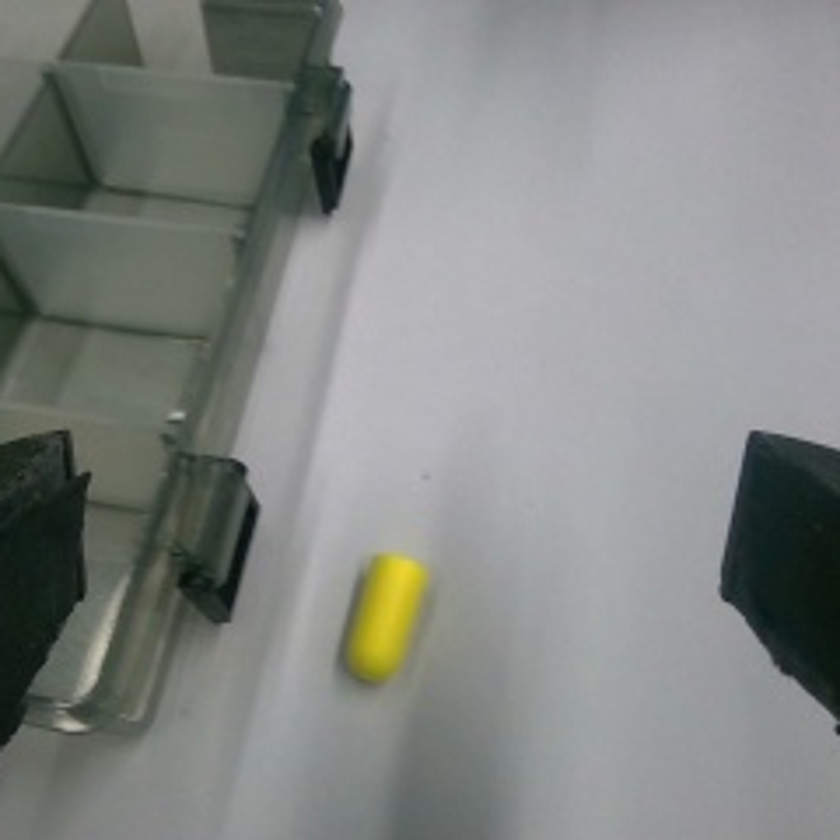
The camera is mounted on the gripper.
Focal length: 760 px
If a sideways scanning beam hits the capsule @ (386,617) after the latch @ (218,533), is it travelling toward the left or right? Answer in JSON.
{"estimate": "right"}

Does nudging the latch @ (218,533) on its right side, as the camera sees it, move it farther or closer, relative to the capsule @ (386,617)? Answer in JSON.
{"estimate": "farther"}

